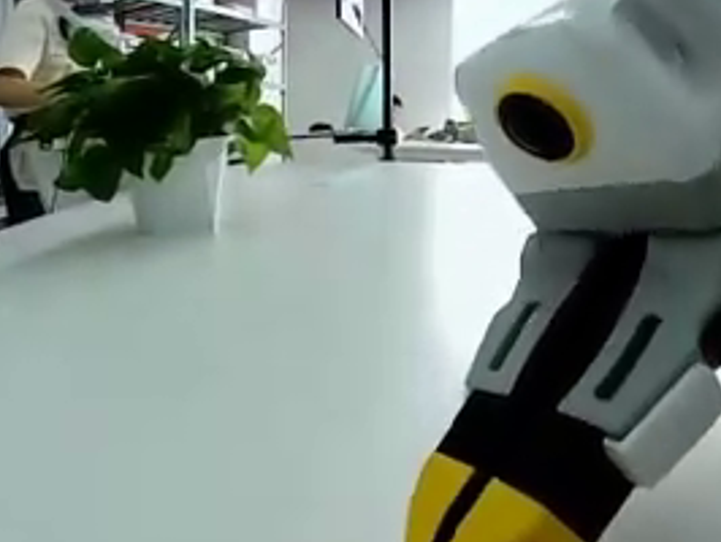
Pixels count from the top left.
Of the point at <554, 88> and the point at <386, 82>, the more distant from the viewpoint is the point at <386, 82>.
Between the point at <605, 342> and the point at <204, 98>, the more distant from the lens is the point at <204, 98>.
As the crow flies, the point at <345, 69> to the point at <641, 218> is 5.927m.
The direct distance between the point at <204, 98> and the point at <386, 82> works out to 1.520m.
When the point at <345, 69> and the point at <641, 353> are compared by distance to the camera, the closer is the point at <641, 353>.
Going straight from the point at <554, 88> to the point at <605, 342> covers 0.065m.
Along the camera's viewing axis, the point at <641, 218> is 0.142m out.
